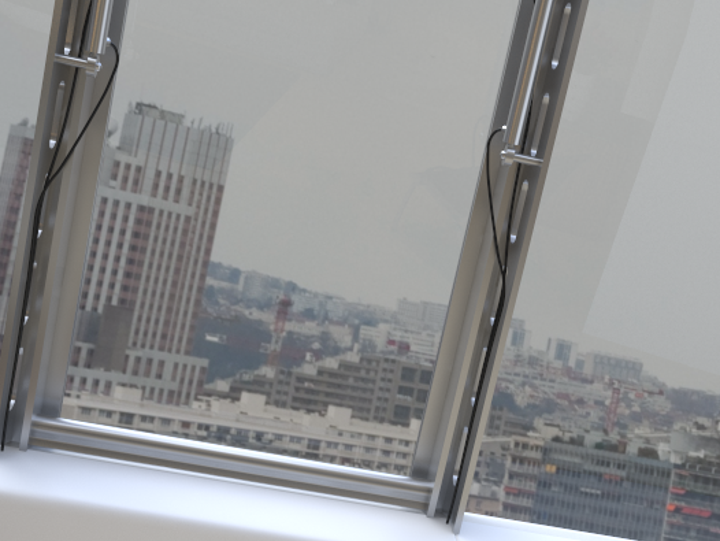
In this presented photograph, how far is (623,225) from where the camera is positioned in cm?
422

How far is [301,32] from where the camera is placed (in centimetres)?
404

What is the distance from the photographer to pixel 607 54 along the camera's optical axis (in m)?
4.08

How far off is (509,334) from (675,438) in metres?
0.75

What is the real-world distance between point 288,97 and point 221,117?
9.1 inches

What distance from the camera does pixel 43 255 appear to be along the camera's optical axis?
4.14m

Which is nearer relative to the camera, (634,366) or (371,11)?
(371,11)

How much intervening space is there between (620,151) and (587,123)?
0.15 meters

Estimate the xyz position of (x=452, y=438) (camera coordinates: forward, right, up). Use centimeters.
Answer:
(433, 33, -60)

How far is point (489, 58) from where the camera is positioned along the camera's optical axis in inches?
160

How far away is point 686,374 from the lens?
4.35 m

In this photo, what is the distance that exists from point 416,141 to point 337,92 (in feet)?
1.03

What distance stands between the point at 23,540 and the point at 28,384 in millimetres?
628

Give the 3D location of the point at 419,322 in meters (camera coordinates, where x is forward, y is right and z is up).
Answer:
(4.27, 0.21, -0.18)

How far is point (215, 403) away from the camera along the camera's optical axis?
4.31 meters

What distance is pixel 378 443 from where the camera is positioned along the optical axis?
437 cm

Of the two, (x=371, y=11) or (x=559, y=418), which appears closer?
(x=371, y=11)

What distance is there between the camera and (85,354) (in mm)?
4256

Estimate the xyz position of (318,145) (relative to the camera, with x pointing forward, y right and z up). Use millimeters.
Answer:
(4124, -138, 420)

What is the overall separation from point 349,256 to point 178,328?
0.64m

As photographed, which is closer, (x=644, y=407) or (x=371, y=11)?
(x=371, y=11)
